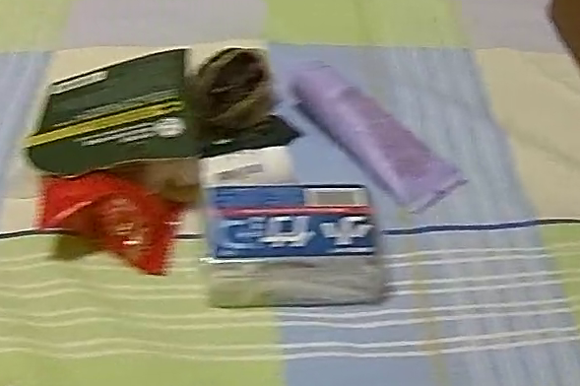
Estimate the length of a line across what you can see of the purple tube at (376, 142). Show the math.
Actual span ≈ 11.1 cm
Endpoints: (296, 75), (441, 197)
Span in the image = sqrt((441 - 296)^2 + (197 - 75)^2) = 189 px
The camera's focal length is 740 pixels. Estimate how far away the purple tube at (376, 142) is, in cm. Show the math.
Distance = focal length * actual span / span in the image = 740 * 11.1 / 189 = 43.5 cm
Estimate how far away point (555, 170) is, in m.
0.411
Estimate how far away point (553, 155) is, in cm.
42.0
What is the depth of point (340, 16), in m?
0.521
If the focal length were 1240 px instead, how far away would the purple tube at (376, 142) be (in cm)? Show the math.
Distance = focal length * actual span / span in the image = 1240 * 11.1 / 189 = 72.8 cm
